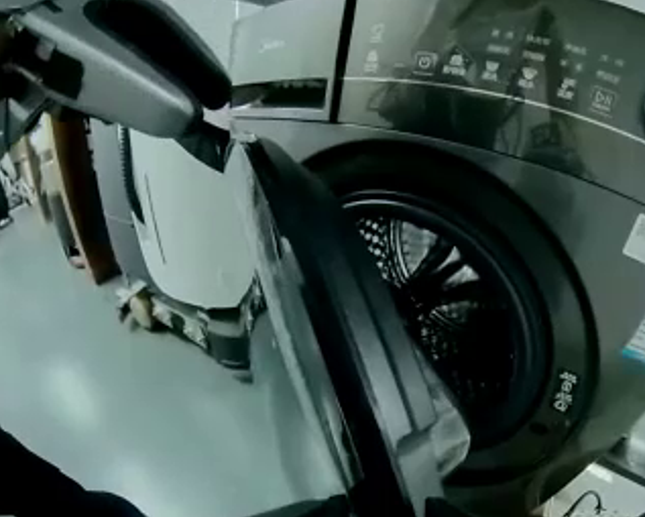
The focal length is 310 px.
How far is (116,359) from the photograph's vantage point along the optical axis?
123.9 centimetres

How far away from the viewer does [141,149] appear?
82.2 cm

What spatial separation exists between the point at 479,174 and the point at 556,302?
140 mm

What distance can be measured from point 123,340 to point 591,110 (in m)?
1.665

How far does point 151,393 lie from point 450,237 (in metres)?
1.237

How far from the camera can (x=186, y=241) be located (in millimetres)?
858

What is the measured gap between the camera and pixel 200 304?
95.2 centimetres

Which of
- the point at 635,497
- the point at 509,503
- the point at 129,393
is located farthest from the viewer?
the point at 129,393

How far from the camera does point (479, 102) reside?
0.239 metres

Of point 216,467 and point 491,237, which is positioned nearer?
point 491,237

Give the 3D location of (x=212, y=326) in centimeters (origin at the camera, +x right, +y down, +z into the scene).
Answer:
(-35.5, 20.5, 96.4)

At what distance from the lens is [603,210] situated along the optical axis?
0.191 metres

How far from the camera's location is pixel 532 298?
0.253 metres

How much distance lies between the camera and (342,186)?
0.367 meters

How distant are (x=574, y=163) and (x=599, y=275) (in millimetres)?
98

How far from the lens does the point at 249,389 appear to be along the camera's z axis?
3.346 ft

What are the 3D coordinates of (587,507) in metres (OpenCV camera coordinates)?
(0.671, 0.609, 0.428)

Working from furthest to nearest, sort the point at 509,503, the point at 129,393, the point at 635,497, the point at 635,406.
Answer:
the point at 129,393 → the point at 635,497 → the point at 509,503 → the point at 635,406

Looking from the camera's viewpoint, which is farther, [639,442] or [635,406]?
[639,442]

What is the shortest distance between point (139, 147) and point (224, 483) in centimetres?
100.9

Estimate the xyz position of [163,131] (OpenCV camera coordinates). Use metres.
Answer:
(-0.080, -0.066, 0.153)

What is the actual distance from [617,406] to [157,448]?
4.127ft

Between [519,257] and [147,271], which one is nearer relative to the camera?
[519,257]
